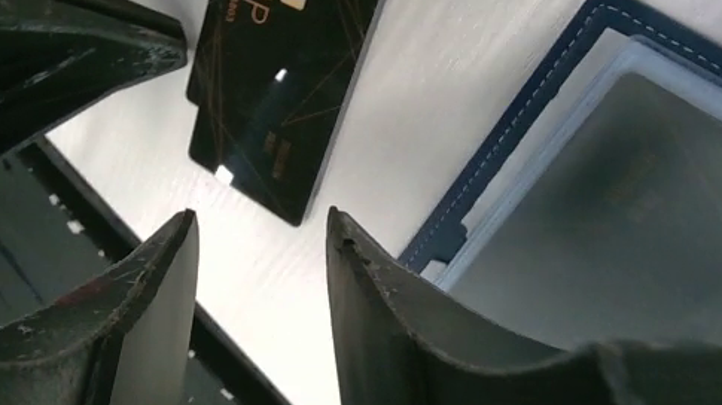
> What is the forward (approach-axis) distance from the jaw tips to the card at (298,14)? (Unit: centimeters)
about 6.8 centimeters
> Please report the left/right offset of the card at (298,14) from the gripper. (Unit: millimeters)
right by 11 millimeters
